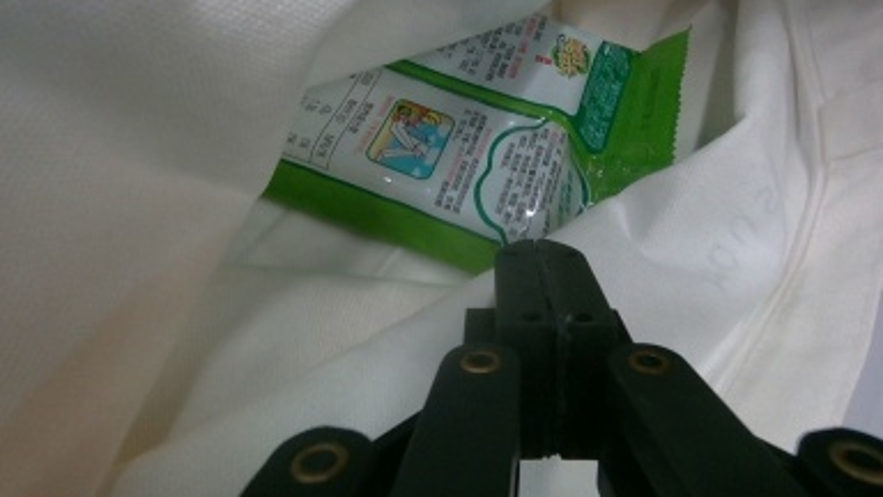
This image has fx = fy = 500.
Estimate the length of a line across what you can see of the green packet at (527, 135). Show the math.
True size ≈ 13.4 cm
Endpoints: (306, 208), (680, 86)
Apparent size = √((680 − 306)² + (208 − 86)²) = 393 px
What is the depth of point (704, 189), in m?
0.142
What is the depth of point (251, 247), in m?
0.150
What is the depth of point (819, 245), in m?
0.170
